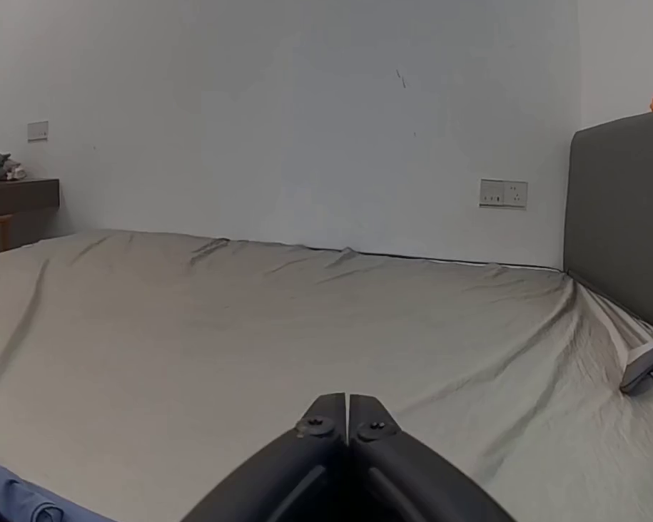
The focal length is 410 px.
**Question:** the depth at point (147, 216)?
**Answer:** 1.63 m.

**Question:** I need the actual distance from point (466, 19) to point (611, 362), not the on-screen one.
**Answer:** 1.23 m.

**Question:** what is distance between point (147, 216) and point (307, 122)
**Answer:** 0.80 m.

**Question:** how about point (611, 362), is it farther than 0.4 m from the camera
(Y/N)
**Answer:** Y.

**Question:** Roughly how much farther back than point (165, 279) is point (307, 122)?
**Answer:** 0.38 m.

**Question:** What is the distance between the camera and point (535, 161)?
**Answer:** 1.29 m.

